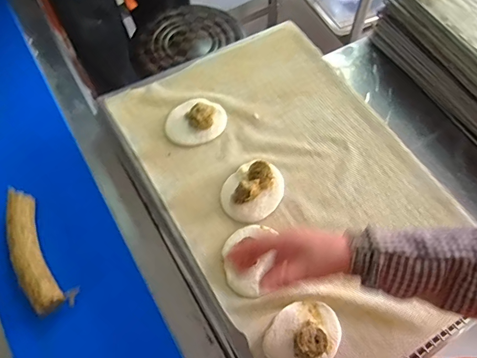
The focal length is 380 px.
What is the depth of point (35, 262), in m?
0.557
